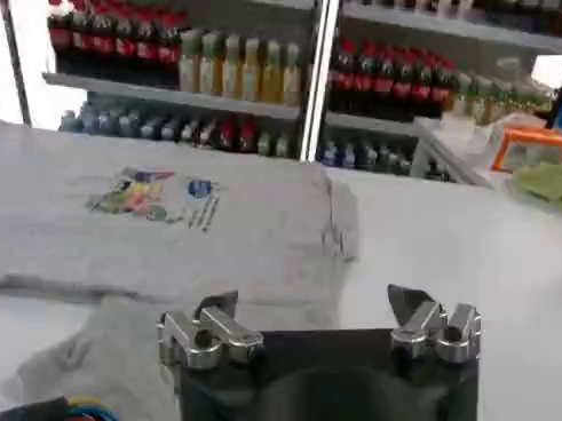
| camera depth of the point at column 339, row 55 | 129 centimetres. |
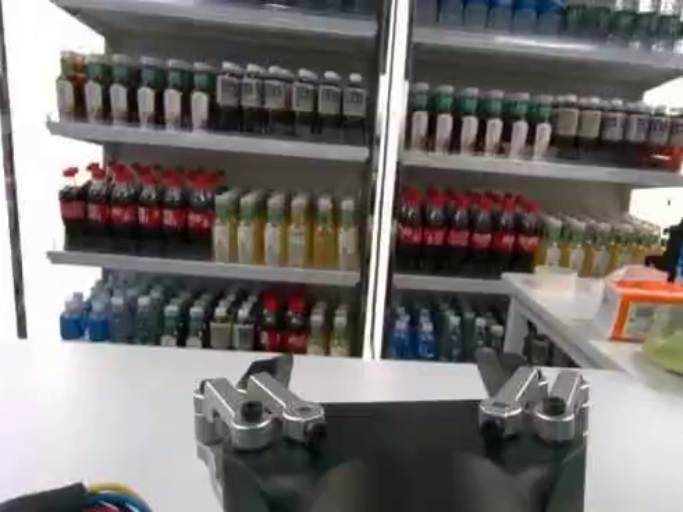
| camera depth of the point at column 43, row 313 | 209 centimetres. |
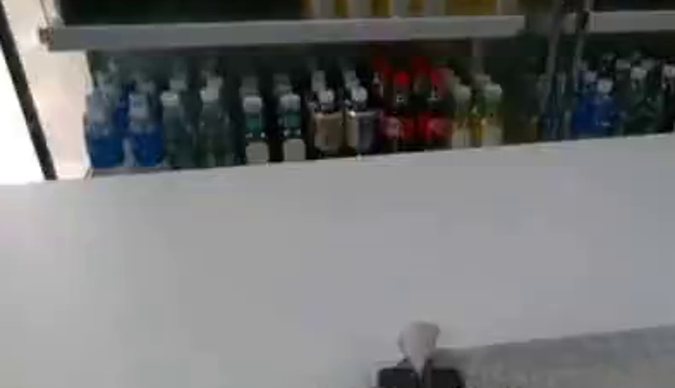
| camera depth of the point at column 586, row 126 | 125 centimetres. |
